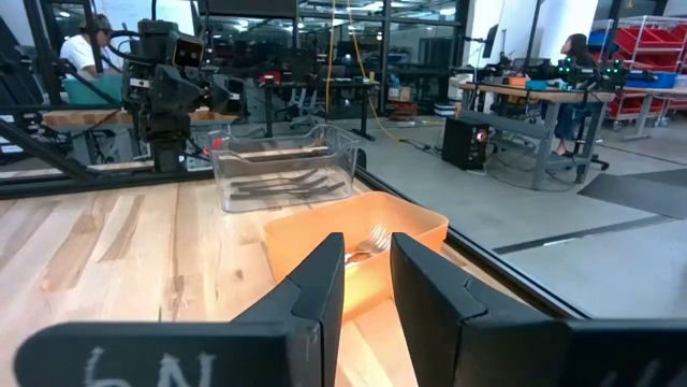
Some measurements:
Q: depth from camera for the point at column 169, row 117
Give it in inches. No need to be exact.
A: around 26 inches
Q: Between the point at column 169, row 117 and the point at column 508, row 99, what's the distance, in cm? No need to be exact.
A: around 366 centimeters
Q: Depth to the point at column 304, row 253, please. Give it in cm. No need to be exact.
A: around 42 centimeters
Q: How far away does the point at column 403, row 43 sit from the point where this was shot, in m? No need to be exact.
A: around 5.09 meters
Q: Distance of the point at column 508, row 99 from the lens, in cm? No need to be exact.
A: around 358 centimeters
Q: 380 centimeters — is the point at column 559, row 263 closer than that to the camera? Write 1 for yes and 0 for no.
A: 1
